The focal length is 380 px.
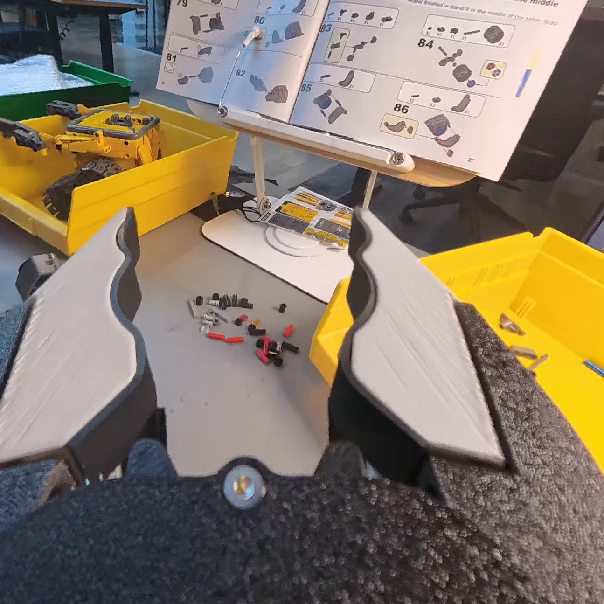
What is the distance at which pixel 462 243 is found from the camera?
6.511ft

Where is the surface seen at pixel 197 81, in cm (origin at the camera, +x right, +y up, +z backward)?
(-12.2, 25.9, -39.0)

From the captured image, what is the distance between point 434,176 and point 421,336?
31.5 cm

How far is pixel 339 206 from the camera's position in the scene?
63.4cm

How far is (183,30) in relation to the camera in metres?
0.381

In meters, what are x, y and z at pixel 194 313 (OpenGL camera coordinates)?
(-0.110, -0.007, -0.373)

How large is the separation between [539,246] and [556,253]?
0.015 meters

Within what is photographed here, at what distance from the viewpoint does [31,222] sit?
362 millimetres

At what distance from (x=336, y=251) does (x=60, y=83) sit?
598 mm

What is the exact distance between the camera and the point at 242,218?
52.4cm

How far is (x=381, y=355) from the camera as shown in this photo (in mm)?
81

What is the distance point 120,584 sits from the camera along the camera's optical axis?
46mm

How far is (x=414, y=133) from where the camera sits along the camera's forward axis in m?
0.342

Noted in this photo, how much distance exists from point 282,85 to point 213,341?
26.6 centimetres

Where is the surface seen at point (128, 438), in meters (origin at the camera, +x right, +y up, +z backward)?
(-0.033, -0.025, -0.071)

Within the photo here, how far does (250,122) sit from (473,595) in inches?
15.42

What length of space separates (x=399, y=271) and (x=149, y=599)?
84 mm

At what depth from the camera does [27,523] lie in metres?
0.048
